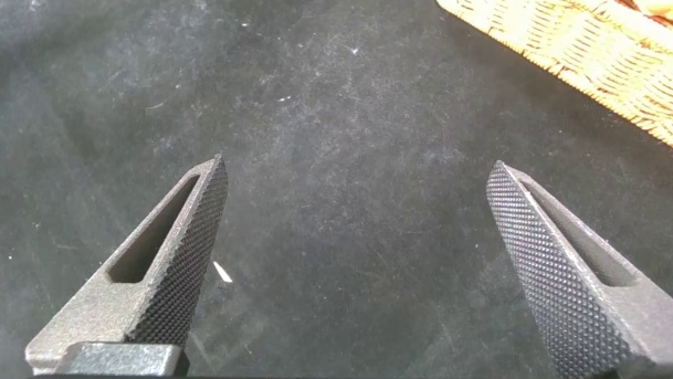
depth at pixel (217, 13): 350 millimetres.
camera depth of pixel (366, 107): 283 millimetres.
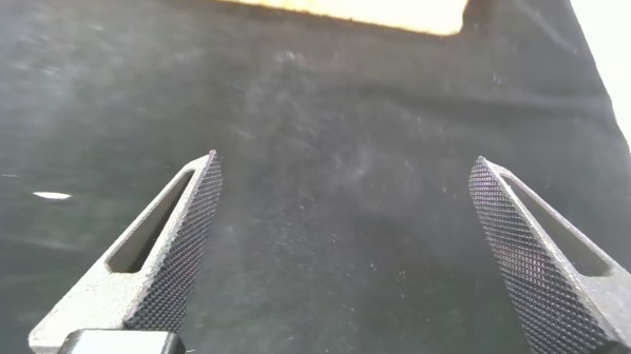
depth at pixel (423, 326): 226 millimetres.
camera depth of pixel (111, 176): 284 millimetres.
